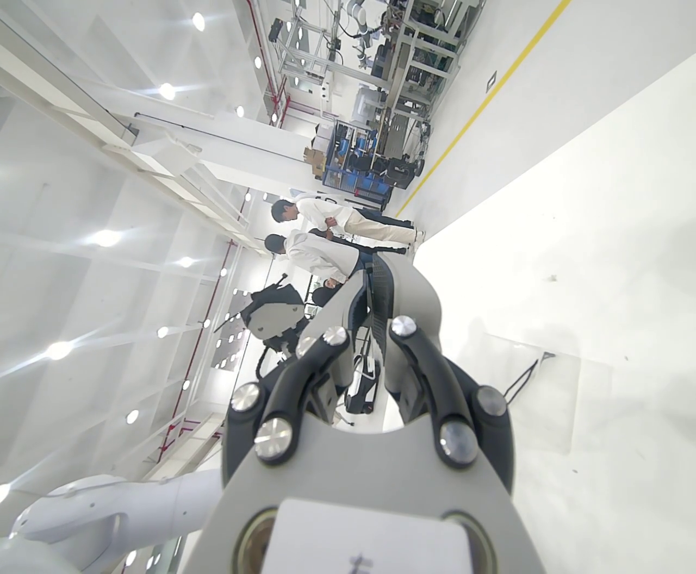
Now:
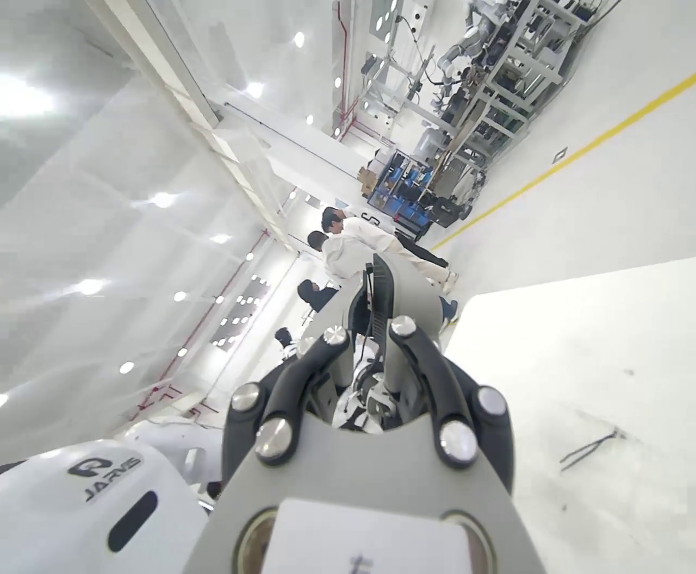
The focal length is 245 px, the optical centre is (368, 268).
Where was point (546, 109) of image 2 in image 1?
[471, 37]
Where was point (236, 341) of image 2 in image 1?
[238, 358]
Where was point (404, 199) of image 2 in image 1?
[358, 171]
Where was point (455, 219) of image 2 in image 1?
[412, 178]
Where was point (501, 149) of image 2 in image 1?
[438, 92]
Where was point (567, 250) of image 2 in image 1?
[519, 176]
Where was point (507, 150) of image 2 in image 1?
[444, 92]
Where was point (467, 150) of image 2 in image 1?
[407, 102]
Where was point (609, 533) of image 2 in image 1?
[555, 470]
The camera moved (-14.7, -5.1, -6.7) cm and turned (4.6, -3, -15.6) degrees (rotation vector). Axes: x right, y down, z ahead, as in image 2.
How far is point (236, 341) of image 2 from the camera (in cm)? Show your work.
Match in image 1: (238, 358)
Lens distortion: small
Without the rotation = (238, 358) rotated by (-4.6, 3, 15.6) degrees = (229, 341)
Shift in x = 229 - 236 = -7 px, too small to triangulate
Depth by eye ≈ 617.3 cm
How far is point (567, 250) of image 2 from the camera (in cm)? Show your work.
Match in image 1: (519, 176)
Lens distortion: small
Without the rotation = (519, 176) rotated by (-4.6, 3, 15.6) degrees = (551, 241)
Shift in x = 551 - 567 = -16 px
Pixels from centre = 551 - 368 = 183 px
Depth = (focal length × move right - pixels from centre × move ahead) / shift = (245 × (-14.7) - 183 × (-6.7)) / (-16) = (-3601.5 - (-1226.1)) / (-16) = -2375.4 / (-16) = 148.5 cm
